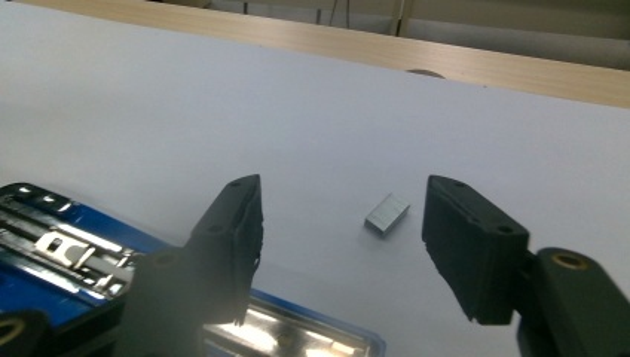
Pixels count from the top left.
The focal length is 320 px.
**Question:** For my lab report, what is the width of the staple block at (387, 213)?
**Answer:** 1.4 centimetres

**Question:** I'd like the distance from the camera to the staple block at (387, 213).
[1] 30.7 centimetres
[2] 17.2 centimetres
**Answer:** [2]

